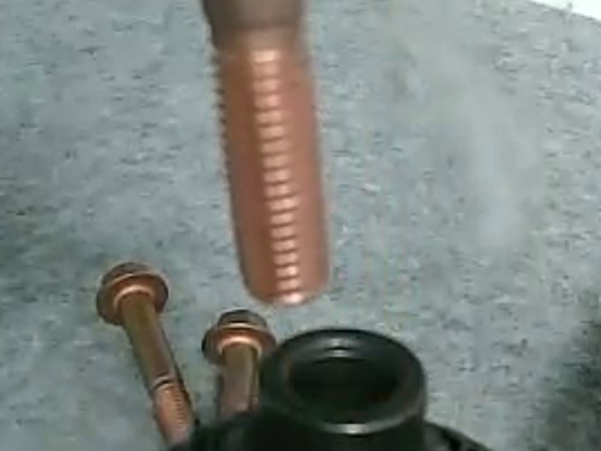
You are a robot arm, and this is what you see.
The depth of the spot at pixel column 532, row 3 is 19 inches.
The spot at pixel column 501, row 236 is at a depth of 13 inches.
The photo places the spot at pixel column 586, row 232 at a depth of 13 inches.
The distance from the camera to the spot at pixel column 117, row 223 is 13 inches.
